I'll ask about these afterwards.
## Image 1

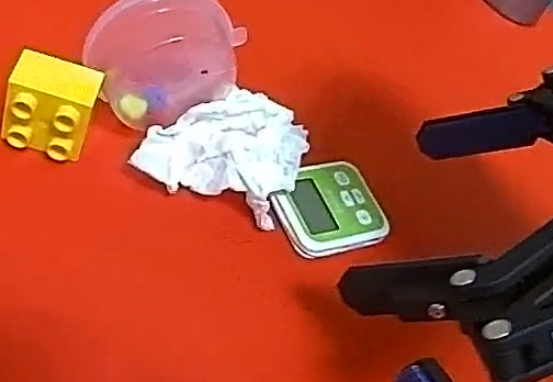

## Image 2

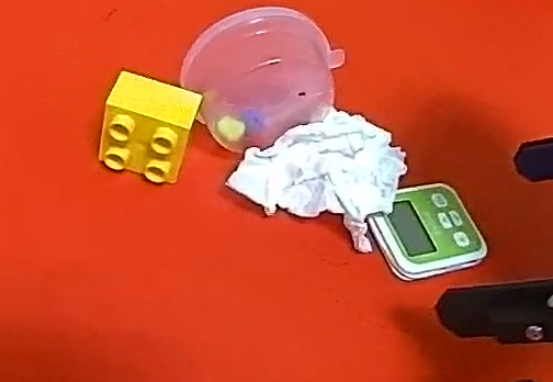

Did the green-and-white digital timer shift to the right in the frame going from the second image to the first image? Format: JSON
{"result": "no"}
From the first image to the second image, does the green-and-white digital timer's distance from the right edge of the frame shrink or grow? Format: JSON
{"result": "shrink"}
